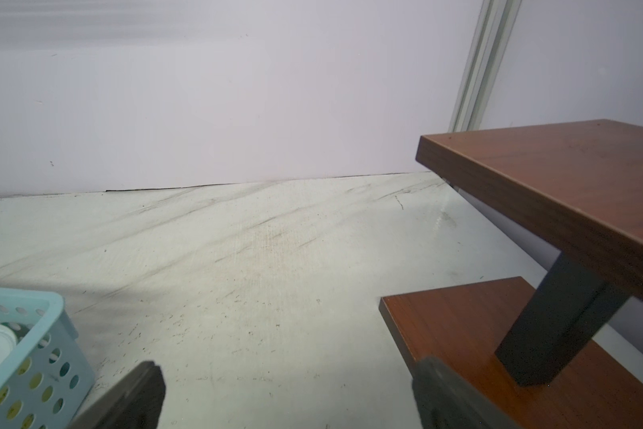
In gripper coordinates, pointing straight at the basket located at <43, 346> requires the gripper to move down.
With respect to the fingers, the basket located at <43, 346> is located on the left.
